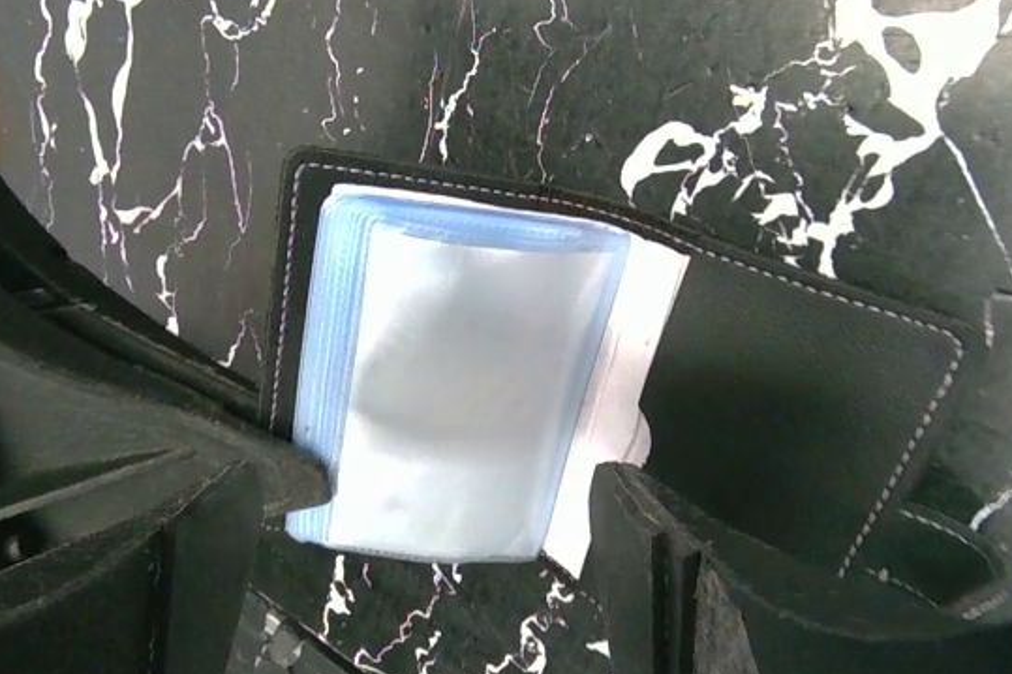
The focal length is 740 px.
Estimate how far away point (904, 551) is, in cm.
16.3
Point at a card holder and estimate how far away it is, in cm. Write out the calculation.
Pixel: (795, 393)
Edge pixels: (269, 339), (927, 445)
Span in the image = √((927 − 269)² + (445 − 339)²) = 666 px
Actual span ≈ 14.1 cm
Distance from the camera = focal length × actual span ÷ span in the image = 740 × 14.1 ÷ 666 = 15.7 cm
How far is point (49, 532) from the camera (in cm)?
17.4
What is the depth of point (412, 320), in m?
0.17
